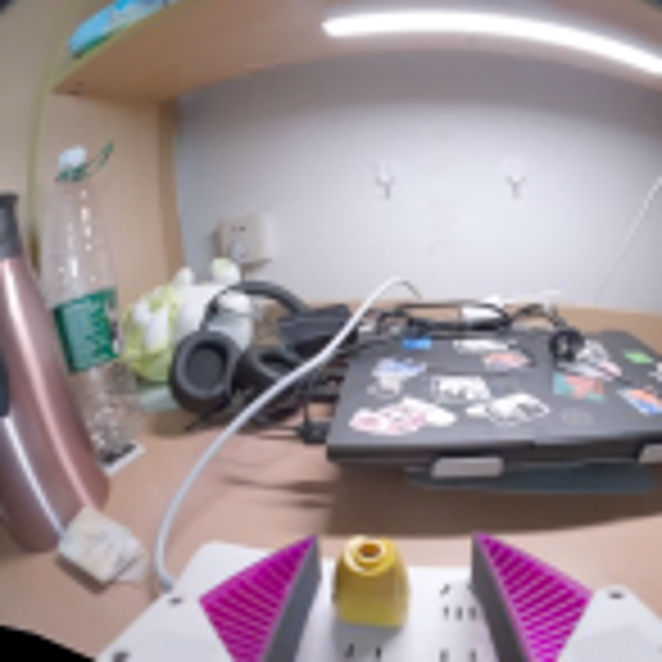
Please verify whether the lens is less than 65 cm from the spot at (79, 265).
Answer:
Yes
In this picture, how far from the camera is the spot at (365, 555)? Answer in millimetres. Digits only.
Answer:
141
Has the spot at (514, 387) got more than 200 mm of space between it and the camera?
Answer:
Yes
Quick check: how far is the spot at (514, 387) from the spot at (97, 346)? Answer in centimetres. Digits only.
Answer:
38.3
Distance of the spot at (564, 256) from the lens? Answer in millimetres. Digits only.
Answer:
603
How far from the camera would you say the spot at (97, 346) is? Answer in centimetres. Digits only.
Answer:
34.2
